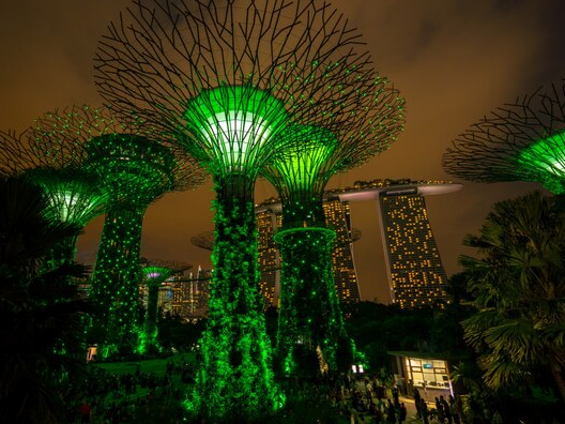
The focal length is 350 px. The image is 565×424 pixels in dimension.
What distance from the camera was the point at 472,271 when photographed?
885 cm

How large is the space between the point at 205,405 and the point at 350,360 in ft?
35.1

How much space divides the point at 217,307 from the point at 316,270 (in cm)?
904

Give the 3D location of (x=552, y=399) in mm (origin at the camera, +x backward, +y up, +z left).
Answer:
(-14067, -7241, -10406)

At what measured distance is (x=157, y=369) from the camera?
85.3 feet

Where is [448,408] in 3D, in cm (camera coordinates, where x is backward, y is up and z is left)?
(-1192, -649, -549)

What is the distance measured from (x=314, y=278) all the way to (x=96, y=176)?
532 inches

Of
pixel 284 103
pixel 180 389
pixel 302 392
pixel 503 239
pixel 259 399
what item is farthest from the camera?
pixel 180 389

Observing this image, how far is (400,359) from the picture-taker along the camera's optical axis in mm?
17244

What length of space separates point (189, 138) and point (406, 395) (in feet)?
49.3

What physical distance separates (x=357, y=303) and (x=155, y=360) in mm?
34787

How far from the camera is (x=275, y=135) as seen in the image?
41.4ft

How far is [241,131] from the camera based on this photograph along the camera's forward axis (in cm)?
1253

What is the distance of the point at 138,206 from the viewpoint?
105 ft

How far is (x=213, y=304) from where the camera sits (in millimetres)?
11150

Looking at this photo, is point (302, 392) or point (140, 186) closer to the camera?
point (302, 392)

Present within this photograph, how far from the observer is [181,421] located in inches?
381

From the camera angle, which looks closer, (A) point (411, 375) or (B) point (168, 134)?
(B) point (168, 134)

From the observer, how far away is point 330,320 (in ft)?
61.3

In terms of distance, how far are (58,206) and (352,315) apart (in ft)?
138

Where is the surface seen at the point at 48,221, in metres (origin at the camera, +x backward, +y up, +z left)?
(-5.11, -0.13, 3.49)

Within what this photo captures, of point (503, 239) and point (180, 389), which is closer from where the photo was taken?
point (503, 239)

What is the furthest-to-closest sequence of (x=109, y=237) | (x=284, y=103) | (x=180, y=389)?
(x=109, y=237) → (x=180, y=389) → (x=284, y=103)
